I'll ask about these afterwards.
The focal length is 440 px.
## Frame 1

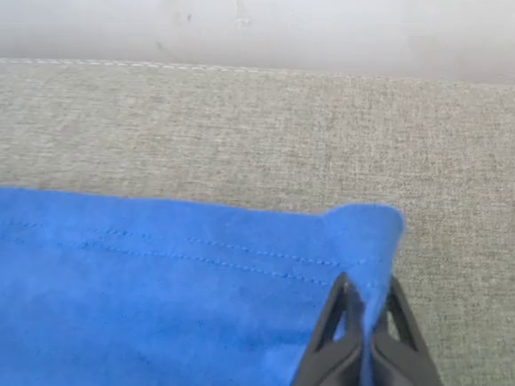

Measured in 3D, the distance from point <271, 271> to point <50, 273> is 0.066 meters.
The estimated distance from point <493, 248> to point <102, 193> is 0.116 meters.
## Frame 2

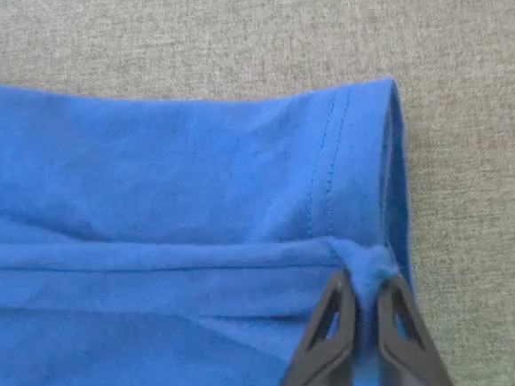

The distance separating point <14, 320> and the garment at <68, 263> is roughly 0.026 meters.
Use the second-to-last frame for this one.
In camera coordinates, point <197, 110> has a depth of 0.157 meters.
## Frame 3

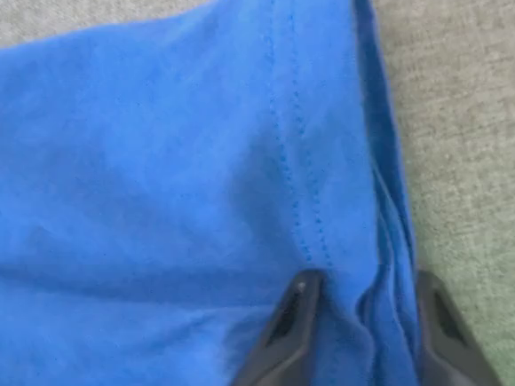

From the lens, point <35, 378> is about 0.123 meters away.
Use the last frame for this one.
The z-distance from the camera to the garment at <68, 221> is 0.124 meters.
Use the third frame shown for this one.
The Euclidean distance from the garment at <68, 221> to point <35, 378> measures 0.042 meters.
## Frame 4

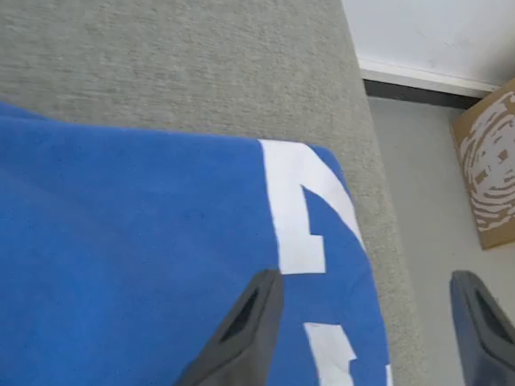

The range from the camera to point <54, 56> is 0.187 meters.
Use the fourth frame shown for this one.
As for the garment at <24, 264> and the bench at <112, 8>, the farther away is the bench.
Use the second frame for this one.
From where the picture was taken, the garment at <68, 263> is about 0.138 meters away.
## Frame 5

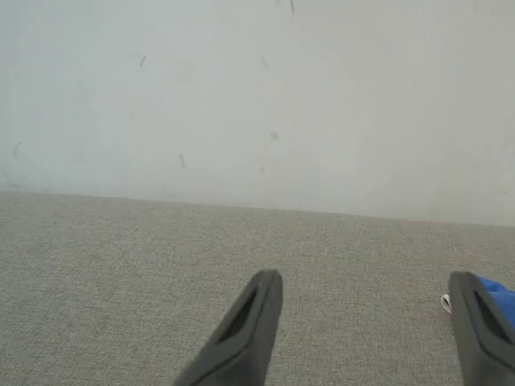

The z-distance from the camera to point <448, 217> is 0.581 meters.
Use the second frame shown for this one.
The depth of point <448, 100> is 0.137 meters.
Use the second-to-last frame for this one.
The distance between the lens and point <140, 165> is 0.169 meters.
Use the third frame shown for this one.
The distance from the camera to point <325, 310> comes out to 0.099 meters.
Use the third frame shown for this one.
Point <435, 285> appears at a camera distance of 0.088 meters.
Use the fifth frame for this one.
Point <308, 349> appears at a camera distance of 0.281 meters.
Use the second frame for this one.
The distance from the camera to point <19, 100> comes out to 0.169 meters.
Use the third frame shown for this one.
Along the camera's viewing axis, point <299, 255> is 0.104 meters out.
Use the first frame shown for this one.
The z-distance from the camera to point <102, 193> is 0.149 meters.
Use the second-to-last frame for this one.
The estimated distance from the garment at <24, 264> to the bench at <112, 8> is 0.114 meters.
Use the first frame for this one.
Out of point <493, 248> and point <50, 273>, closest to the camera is point <493, 248>.
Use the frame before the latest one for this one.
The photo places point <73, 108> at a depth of 0.181 meters.
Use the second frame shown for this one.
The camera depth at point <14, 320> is 0.144 meters.
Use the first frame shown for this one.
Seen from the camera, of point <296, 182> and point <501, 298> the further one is point <296, 182>.
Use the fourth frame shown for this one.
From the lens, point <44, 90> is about 0.180 meters away.
